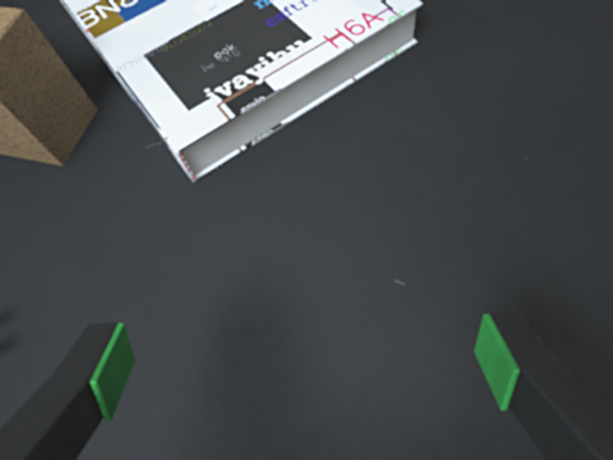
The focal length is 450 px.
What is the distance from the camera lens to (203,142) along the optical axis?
203 millimetres

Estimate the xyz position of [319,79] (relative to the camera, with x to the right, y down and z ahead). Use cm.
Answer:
(0.7, -7.4, 22.1)

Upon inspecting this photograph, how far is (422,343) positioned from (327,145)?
0.103 metres

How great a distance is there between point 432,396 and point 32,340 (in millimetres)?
162

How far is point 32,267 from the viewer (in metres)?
0.203

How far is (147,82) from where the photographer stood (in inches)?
8.51

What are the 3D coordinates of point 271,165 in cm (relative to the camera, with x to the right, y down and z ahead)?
(-1.7, -3.1, 21.6)

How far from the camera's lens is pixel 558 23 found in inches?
9.44

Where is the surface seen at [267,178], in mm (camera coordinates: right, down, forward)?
(-19, -25, 212)

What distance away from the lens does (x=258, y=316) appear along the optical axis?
0.595 feet

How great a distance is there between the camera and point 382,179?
0.206 meters

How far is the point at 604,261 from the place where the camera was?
17.8 centimetres

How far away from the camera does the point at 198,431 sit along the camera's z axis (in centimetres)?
16.4

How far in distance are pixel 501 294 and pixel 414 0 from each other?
0.150m

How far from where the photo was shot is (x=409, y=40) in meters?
0.241

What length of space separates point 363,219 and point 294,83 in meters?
0.073
